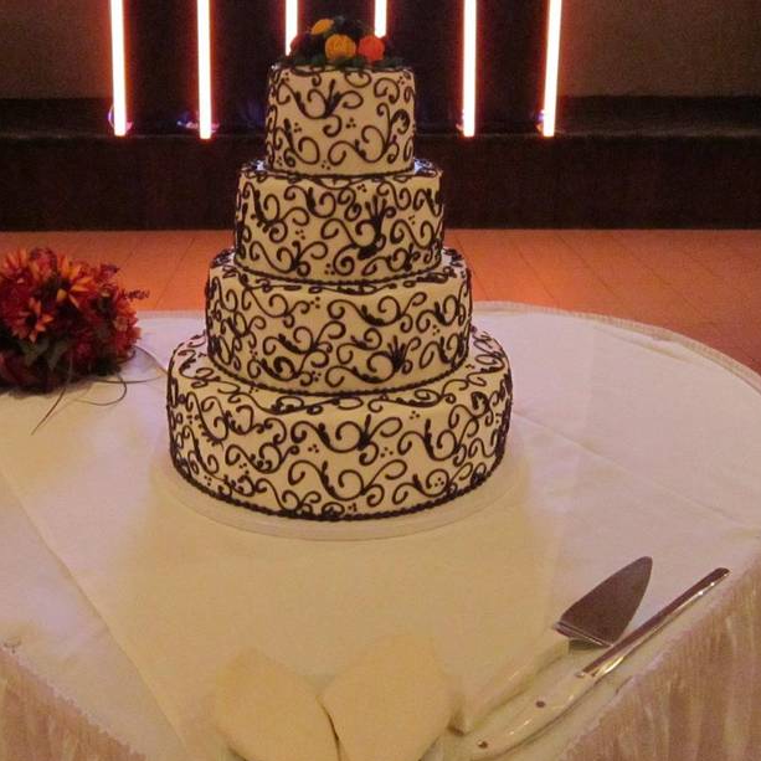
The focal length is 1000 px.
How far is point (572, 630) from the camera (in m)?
1.019
